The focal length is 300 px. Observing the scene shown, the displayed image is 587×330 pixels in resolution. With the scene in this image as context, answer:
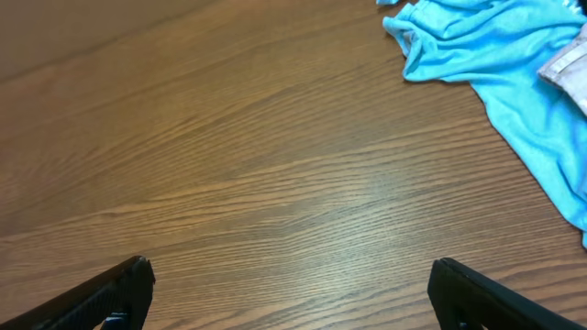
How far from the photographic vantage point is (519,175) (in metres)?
0.307

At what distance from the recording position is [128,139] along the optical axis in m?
0.487

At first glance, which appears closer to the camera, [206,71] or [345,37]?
[345,37]

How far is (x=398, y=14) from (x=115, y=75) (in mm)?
510

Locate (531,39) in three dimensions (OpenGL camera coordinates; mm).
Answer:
(267, 137, -326)

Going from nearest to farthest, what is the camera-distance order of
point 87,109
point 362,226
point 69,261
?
1. point 362,226
2. point 69,261
3. point 87,109

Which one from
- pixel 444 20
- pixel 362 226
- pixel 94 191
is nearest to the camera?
pixel 362 226

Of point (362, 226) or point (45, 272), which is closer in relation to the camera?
point (362, 226)

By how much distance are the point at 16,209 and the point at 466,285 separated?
0.660 metres

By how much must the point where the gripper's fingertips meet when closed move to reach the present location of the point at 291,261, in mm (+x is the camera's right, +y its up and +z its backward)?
(1, -77, -244)

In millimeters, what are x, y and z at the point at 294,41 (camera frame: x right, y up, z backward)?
(7, 192, -468)

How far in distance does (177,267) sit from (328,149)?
9.55 inches

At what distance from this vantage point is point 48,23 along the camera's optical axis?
1.831 ft

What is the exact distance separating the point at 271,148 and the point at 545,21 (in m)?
0.339

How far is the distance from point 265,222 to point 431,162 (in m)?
0.207

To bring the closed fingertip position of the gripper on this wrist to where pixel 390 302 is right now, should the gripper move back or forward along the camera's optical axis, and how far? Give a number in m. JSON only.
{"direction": "forward", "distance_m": 0.201}

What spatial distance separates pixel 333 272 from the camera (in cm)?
32.2

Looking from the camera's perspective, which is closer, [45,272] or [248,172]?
[248,172]

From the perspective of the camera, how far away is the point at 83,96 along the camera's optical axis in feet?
1.859

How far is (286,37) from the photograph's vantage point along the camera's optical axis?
1.564 feet

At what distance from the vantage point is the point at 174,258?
381mm

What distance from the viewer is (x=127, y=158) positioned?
0.472 metres

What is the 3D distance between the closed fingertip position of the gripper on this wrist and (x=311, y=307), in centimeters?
25.0

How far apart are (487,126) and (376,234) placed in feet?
0.578

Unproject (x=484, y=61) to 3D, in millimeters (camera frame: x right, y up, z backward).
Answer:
(227, 119, -345)

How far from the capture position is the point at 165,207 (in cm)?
41.5

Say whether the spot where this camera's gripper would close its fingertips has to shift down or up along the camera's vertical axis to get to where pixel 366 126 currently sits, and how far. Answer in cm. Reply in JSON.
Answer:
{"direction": "up", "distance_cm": 8.1}
